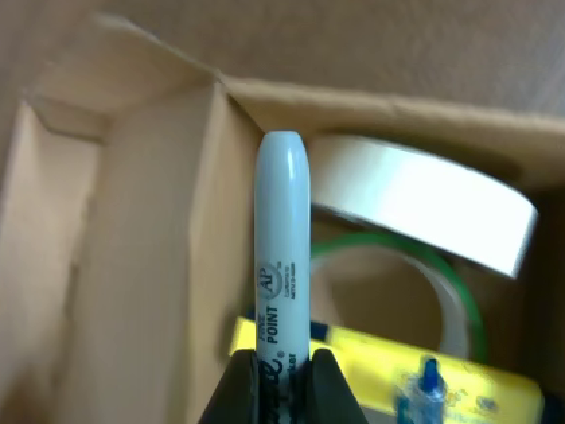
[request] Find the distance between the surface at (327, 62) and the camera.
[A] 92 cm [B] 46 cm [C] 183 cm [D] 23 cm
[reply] D
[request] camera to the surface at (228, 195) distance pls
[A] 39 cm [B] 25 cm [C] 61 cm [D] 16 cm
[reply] D
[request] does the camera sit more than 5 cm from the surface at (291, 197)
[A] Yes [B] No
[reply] A
